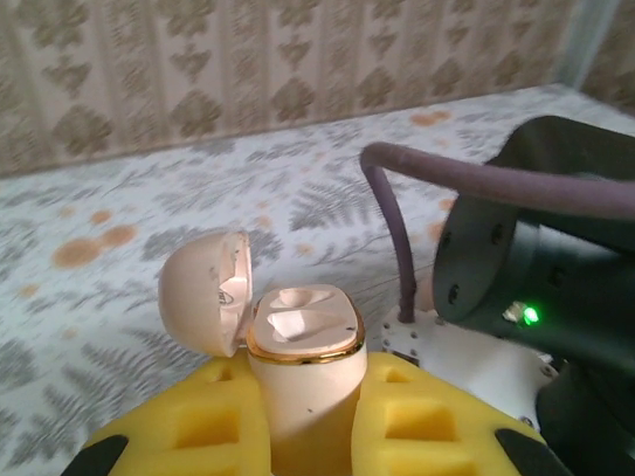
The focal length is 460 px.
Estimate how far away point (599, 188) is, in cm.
9.0
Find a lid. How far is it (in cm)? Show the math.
Pixel: (206, 276)
Edge pixels: (205, 236), (205, 352)
Size in pixels = 352 - 236 = 116 px
True size ≈ 2.1 cm
Distance from the camera = focal length × true size / size in pixels = 460 × 2.1 / 116 = 8.3 cm
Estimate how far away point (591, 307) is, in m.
0.122
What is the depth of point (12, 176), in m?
0.529
